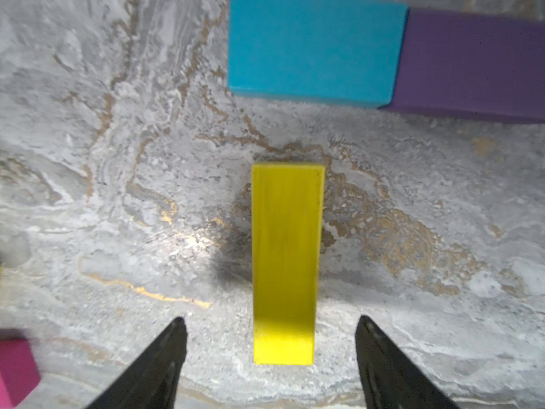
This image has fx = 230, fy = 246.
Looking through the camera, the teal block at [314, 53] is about 8 centimetres away.
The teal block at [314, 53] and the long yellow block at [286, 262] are 7 centimetres apart.
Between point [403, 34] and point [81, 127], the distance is 14 centimetres.
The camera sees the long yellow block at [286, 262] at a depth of 9 centimetres.
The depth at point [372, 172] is 10 centimetres.
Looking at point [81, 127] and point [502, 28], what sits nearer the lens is point [502, 28].
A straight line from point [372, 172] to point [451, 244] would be 5 centimetres long.
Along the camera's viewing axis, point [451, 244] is 11 centimetres out.
